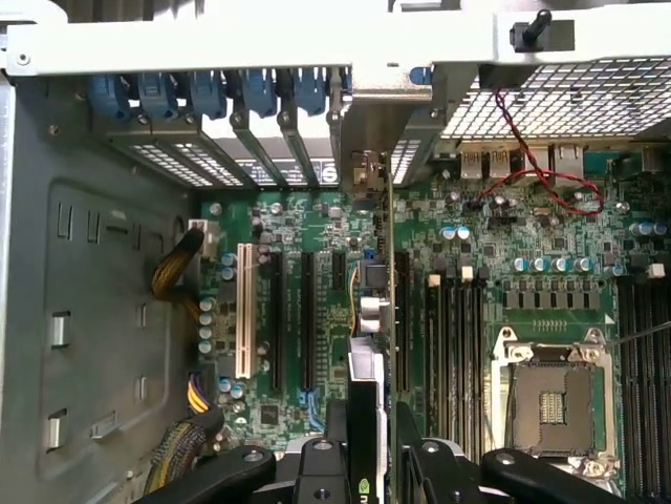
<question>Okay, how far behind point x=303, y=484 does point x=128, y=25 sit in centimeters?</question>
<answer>around 4.6 centimetres</answer>
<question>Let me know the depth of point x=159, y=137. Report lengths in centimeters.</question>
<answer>around 17.8 centimetres</answer>
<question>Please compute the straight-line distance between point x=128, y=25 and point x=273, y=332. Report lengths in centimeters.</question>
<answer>around 19.1 centimetres</answer>
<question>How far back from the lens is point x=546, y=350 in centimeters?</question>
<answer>around 26.4 centimetres</answer>
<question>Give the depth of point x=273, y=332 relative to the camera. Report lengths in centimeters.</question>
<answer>around 27.4 centimetres</answer>
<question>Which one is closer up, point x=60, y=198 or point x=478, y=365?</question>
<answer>point x=60, y=198</answer>
